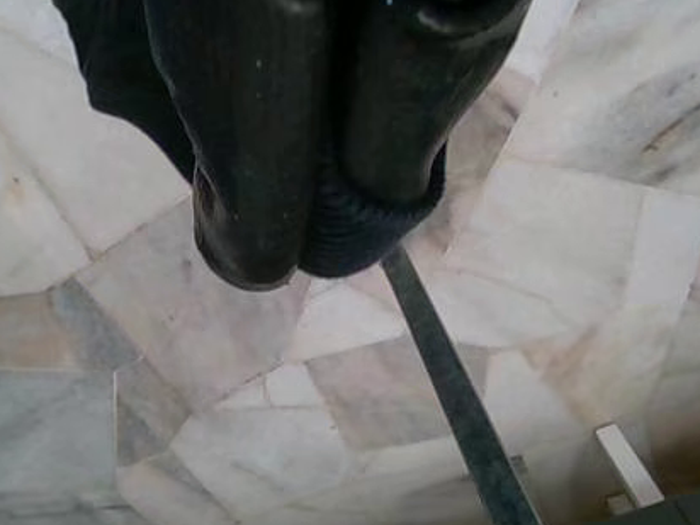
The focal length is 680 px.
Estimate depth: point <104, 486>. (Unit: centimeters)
107.5 cm.
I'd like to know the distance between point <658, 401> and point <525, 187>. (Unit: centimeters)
55.2 cm.
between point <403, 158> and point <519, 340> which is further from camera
Point <519, 340>.
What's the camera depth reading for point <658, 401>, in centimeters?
121.5 cm.
